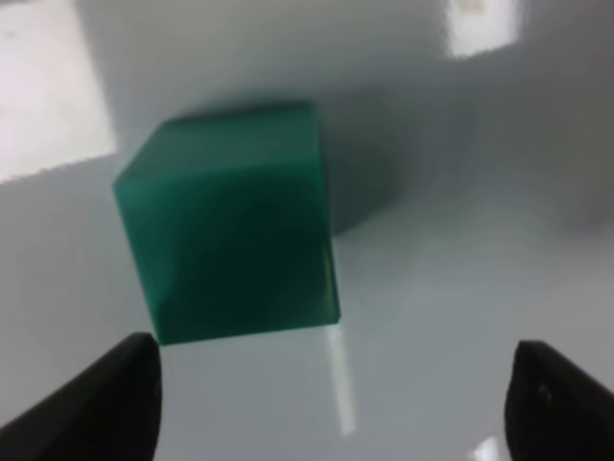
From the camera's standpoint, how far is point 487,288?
0.17m

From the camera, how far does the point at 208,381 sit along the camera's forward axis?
0.19 metres

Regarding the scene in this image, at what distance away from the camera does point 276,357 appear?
0.18 metres

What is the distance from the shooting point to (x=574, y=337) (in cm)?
17.7

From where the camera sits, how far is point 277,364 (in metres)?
0.18
